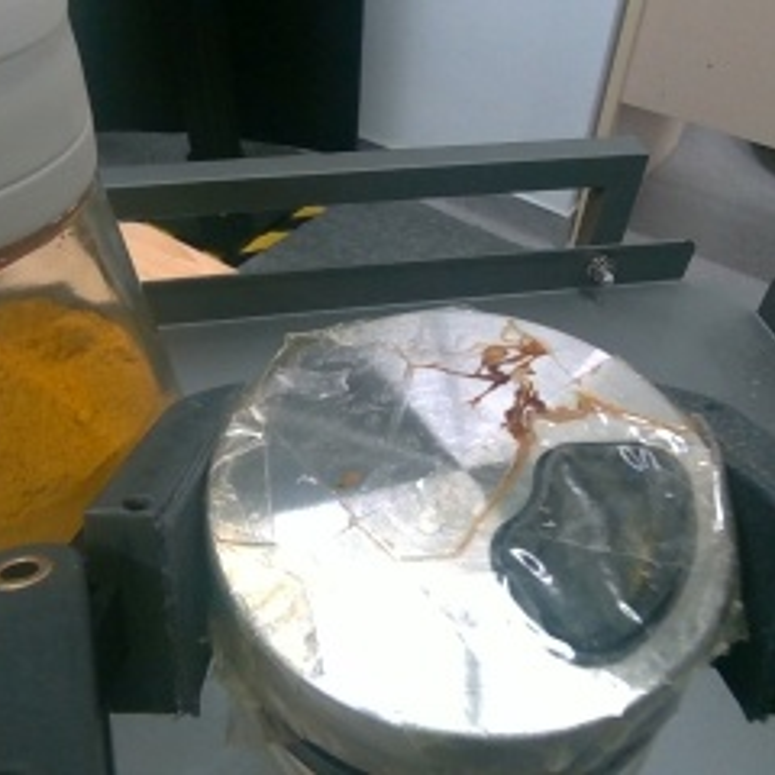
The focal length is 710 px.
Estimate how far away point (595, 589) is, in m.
0.07
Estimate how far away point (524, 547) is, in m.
0.07
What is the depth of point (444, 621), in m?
0.07
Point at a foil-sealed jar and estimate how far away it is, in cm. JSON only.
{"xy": [473, 527], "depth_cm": 7.5}
